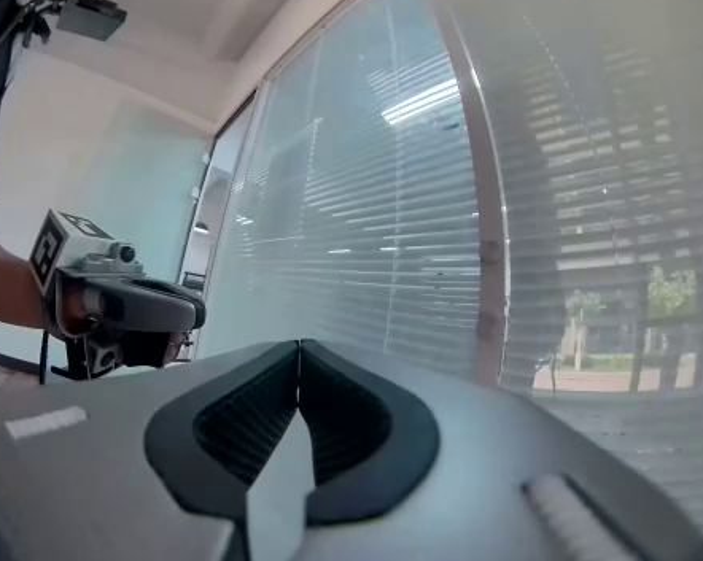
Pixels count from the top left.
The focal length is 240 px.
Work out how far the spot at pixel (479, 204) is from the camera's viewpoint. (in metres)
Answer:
Roughly 0.347 m.
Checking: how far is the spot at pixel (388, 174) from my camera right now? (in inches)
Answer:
Depth: 18.8 in.
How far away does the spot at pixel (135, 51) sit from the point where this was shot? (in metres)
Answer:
Approximately 0.951 m.
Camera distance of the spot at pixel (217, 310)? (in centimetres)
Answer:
Around 91.3 cm.
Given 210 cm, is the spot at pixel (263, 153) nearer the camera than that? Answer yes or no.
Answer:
yes
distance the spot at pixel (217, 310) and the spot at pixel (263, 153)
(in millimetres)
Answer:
Somewhere around 712 mm.
